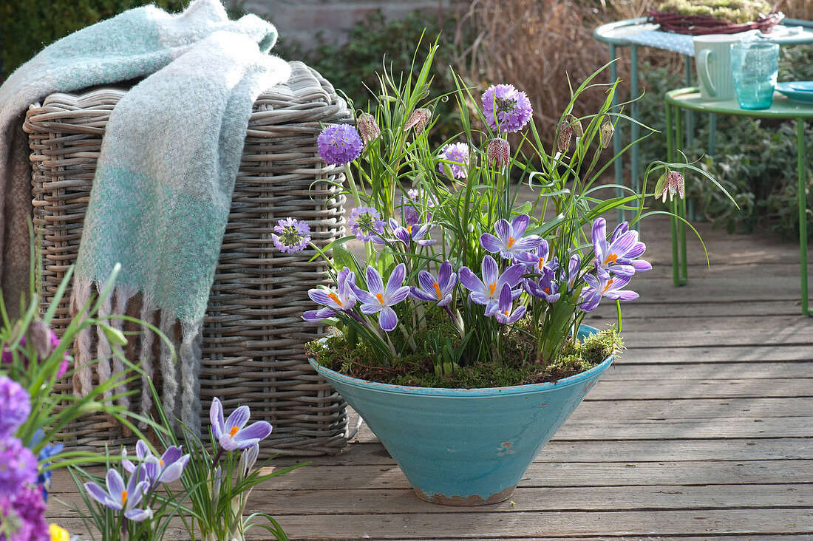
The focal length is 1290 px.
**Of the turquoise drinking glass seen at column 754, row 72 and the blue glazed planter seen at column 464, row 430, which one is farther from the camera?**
The turquoise drinking glass

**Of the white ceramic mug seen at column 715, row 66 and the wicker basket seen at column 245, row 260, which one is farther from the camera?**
The white ceramic mug

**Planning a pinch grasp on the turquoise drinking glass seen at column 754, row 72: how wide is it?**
7 cm

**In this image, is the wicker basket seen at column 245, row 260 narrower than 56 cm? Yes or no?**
Yes

